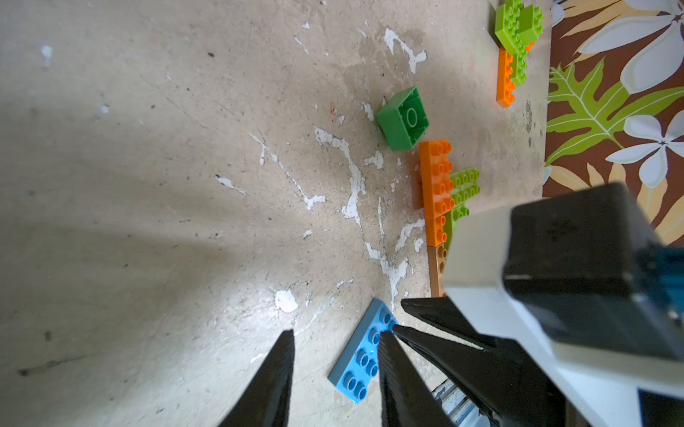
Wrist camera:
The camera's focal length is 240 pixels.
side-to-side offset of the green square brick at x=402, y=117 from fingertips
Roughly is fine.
Looks like 0.05 meters to the right.
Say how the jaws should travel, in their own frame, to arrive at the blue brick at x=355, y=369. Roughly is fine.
The blue brick at x=355, y=369 is 0.01 meters to the right, 0.08 meters down and 0.04 meters forward.
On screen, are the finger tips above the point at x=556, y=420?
Yes.
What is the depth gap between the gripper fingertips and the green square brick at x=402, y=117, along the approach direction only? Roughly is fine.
0.13 meters or so.
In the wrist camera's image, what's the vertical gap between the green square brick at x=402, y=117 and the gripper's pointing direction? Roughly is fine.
Shift 0.06 meters up to line up.
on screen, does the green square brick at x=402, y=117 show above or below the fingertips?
The green square brick at x=402, y=117 appears above the fingertips in the image.
